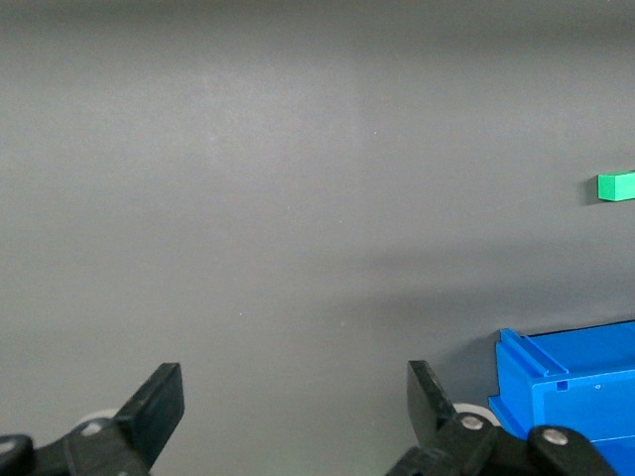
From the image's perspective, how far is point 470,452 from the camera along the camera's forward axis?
3.65 inches

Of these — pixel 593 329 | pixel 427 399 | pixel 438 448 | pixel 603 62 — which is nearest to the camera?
pixel 438 448

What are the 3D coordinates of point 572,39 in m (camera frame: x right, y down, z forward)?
(0.343, -0.276, 0.517)

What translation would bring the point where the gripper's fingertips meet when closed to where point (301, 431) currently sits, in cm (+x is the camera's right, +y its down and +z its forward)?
(-2.2, 25.6, 47.9)

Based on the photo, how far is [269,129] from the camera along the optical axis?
54.7 cm

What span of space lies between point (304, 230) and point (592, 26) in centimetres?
48.1

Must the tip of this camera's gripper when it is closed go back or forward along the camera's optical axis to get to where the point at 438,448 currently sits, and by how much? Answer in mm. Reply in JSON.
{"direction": "back", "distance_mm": 72}

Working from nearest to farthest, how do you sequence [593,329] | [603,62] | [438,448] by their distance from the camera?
1. [438,448]
2. [603,62]
3. [593,329]

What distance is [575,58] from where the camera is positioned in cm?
52.2

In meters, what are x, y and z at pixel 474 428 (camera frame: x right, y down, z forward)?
(0.041, 0.050, 0.101)

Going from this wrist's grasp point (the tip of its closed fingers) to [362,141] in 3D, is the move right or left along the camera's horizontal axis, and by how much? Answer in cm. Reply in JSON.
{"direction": "right", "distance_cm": 7.0}

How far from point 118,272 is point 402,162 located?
1.516 ft

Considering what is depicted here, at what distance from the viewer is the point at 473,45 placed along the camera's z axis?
52.1 centimetres

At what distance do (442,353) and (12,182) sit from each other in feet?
2.31

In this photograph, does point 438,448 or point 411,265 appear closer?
point 438,448

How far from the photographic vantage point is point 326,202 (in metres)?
0.57

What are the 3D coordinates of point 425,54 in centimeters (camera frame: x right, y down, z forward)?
(14.3, -25.8, 52.4)

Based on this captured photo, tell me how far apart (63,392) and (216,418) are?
258 mm

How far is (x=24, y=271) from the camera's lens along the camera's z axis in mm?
595

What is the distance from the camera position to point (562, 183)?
55.5cm

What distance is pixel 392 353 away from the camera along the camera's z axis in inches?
24.08

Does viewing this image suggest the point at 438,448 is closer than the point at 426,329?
Yes

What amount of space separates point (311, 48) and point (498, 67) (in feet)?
0.85

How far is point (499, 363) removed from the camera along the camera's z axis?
0.60m

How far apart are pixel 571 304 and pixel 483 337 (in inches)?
5.62

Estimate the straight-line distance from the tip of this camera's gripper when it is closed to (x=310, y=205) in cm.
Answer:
42.0
